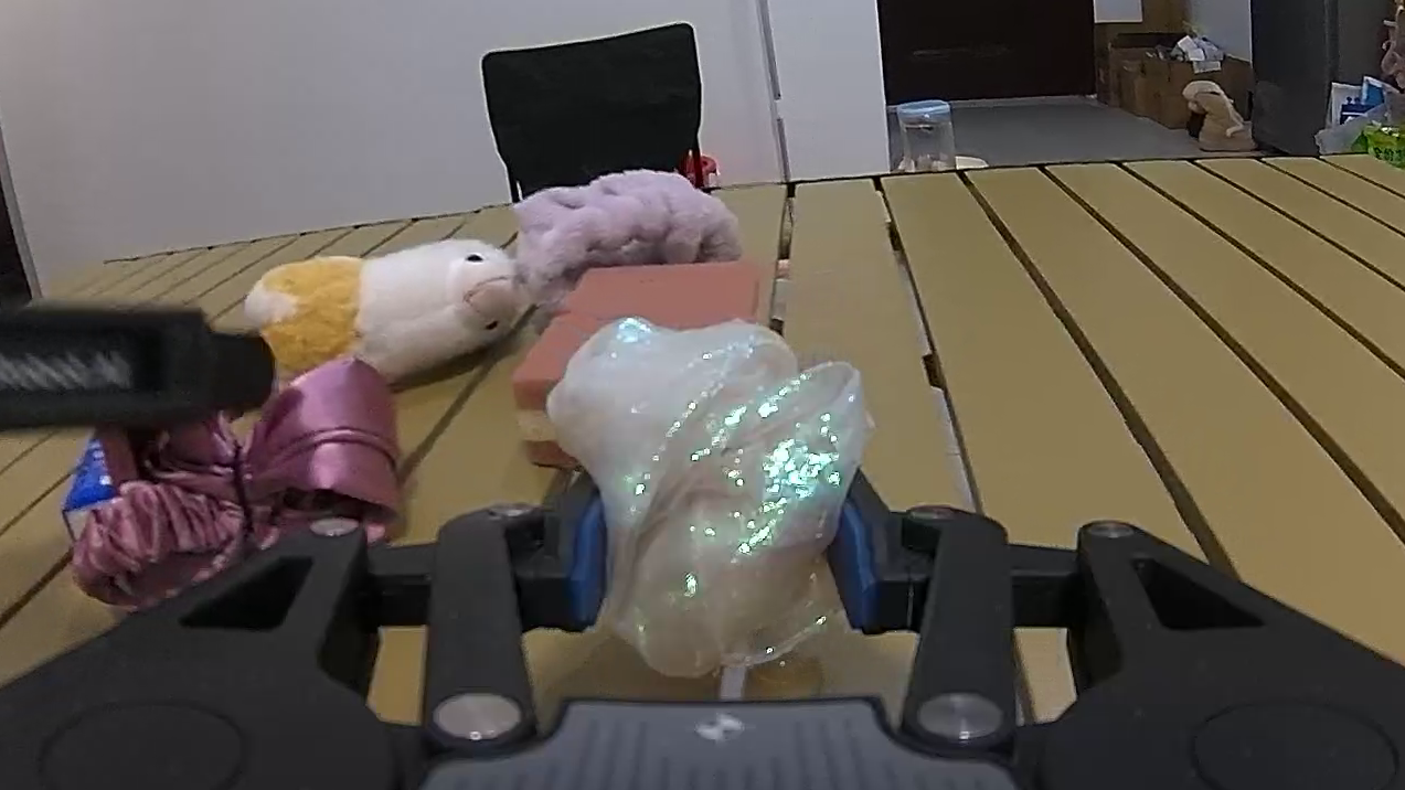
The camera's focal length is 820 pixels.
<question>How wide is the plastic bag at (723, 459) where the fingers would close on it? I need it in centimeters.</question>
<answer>Around 4.0 centimeters.</answer>
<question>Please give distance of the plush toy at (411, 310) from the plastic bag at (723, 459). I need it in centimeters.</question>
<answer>Around 22.6 centimeters.</answer>
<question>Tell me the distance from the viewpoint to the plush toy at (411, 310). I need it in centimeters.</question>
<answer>Around 30.7 centimeters.</answer>
